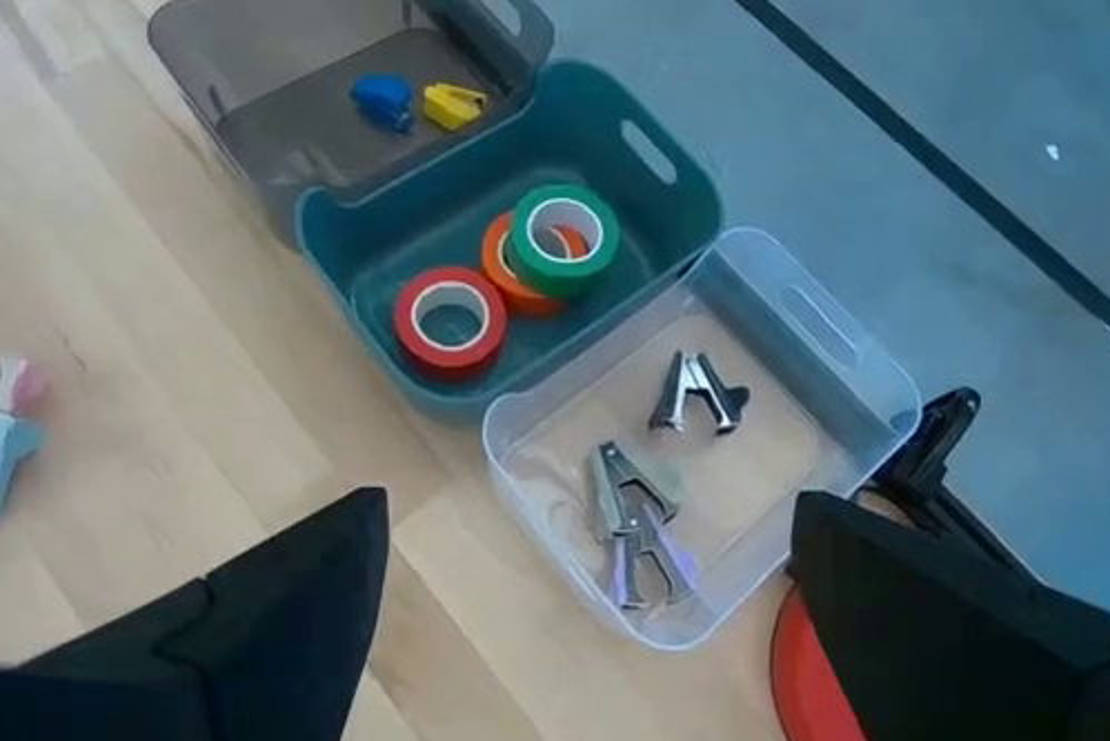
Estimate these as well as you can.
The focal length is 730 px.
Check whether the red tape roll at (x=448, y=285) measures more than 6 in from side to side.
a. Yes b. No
b
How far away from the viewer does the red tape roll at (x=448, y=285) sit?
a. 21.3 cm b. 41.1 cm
b
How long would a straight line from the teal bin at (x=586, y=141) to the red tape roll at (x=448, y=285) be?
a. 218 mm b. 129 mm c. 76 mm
b
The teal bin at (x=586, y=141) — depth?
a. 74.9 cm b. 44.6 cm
b
